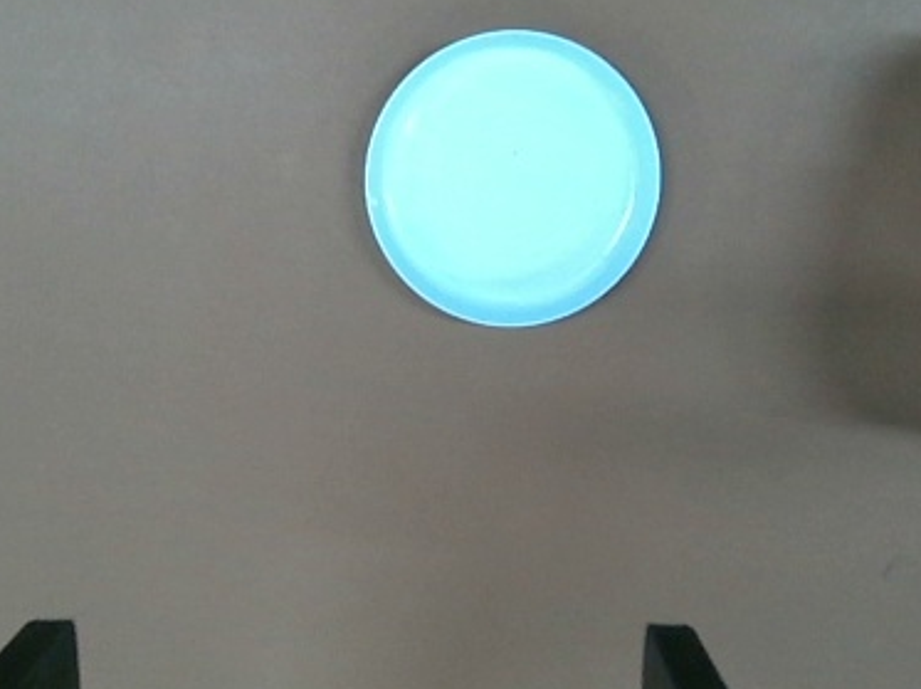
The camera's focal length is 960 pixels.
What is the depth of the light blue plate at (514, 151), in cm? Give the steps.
Physical size ≈ 18.5 cm
Edges: (513, 30), (513, 324)
Apparent size = 324 - 30 = 294 px
Depth = focal length × physical size / apparent size = 960 × 18.5 / 294 = 60.4 cm
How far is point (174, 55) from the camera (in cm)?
61.7
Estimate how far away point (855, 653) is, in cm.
67.2
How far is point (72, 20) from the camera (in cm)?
61.6
